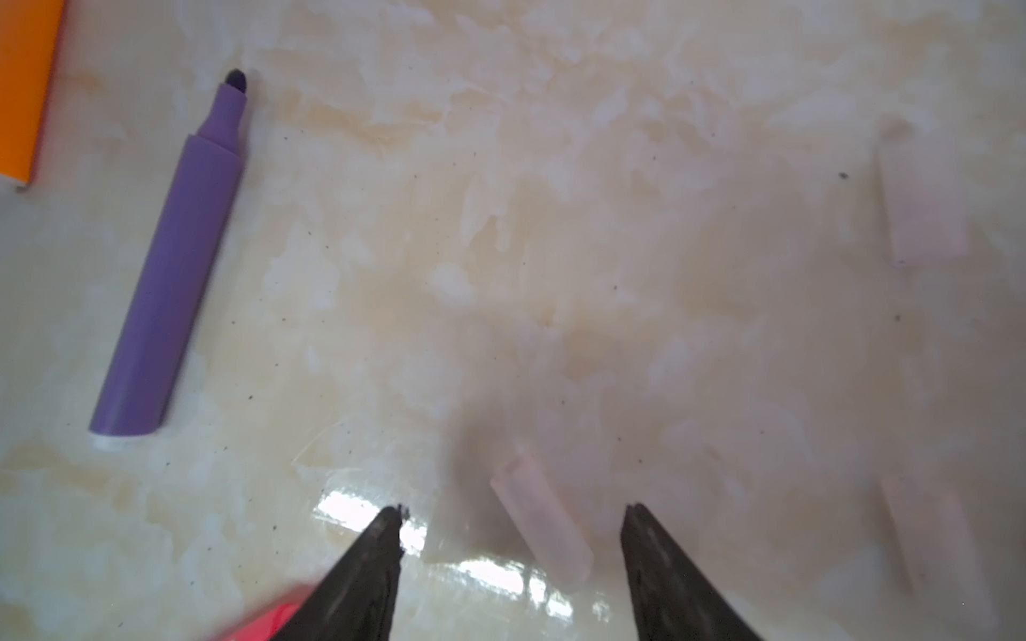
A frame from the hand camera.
- Guess how far the purple pen is from the lens. A rough figure will do.
- approx. 12 centimeters
- How much length does the purple pen have? A rough figure will do.
- approx. 12 centimeters
